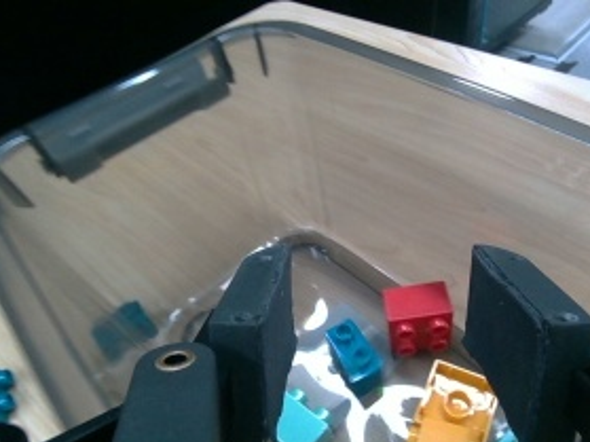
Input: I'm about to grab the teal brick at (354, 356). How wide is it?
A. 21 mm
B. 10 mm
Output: A. 21 mm
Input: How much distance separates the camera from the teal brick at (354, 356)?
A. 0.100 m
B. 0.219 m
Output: B. 0.219 m
